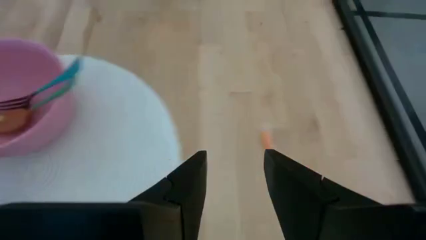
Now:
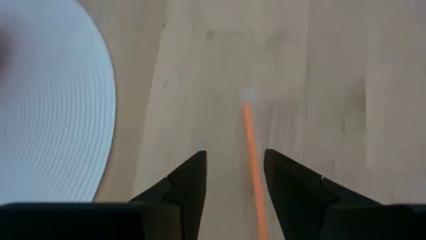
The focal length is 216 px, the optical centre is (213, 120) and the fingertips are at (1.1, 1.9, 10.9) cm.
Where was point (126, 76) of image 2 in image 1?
[184, 123]
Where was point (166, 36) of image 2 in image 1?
[204, 96]
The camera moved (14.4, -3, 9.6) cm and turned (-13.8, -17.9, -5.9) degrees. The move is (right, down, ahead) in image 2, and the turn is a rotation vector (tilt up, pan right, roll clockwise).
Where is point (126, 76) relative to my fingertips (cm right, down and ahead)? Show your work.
Same point in image 1: (184, 123)
Lens distortion: small
Corrected for the turn = (184, 123) rotated by (13.8, 17.9, 5.9) degrees = (255, 70)
Shift in x = 255 - 126 = 129 px
Pixels from centre = 255 - 213 = 42 px
Depth = (focal length · move right - pixels from centre · move ahead) / shift = (216 · 14.4 - 42 · 9.6) / 129 = (3110.4 - 403.2) / 129 = 2707.2 / 129 = 21.0 cm
Right of the camera = (x - centre x) · depth / focal length = (126 - 213) · 21.0 / 216 = -8.5 cm
Down from the camera = (y - centre y) · depth / focal length = (76 - 120) · 21.0 / 216 = -4.3 cm
Offset = (right, down, depth) - fingertips = (-8.5, -4.3, 21.0) - (1.1, 1.9, 10.9) = (-9.6, -6.2, 10.1) cm
Between the fingers? no
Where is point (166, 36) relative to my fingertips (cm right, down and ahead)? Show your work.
Same point in image 1: (204, 96)
Lens distortion: small
Corrected for the turn = (204, 96) rotated by (13.8, 17.9, 5.9) degrees = (280, 41)
Shift in x = 280 - 166 = 114 px
Pixels from centre = 280 - 213 = 67 px
Depth = (focal length · move right - pixels from centre · move ahead) / shift = (216 · 14.4 - 67 · 9.6) / 114 = (3110.4 - 643.2) / 114 = 2467.2 / 114 = 21.6 cm
Right of the camera = (x - centre x) · depth / focal length = (166 - 213) · 21.6 / 216 = -4.7 cm
Down from the camera = (y - centre y) · depth / focal length = (36 - 120) · 21.6 / 216 = -8.4 cm
Offset = (right, down, depth) - fingertips = (-4.7, -8.4, 21.6) - (1.1, 1.9, 10.9) = (-5.8, -10.3, 10.7) cm
Between the fingers? no
